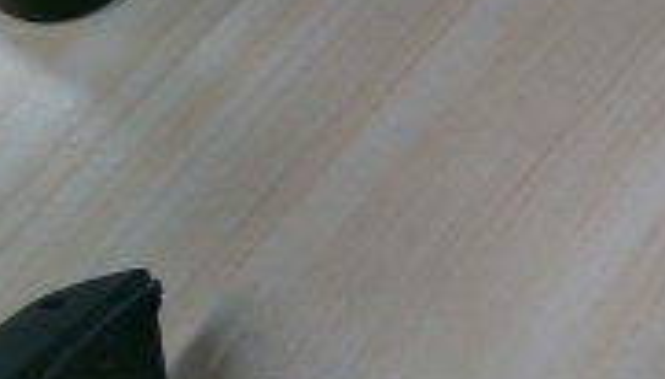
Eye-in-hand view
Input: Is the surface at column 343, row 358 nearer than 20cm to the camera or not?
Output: Yes
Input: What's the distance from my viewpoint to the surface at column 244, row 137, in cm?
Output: 12.1cm
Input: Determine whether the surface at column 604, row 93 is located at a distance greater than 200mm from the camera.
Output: No
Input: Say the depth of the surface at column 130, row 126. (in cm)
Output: 12.4cm
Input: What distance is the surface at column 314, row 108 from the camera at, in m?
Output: 0.122m
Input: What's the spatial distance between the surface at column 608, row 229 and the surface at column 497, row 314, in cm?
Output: 2.0cm
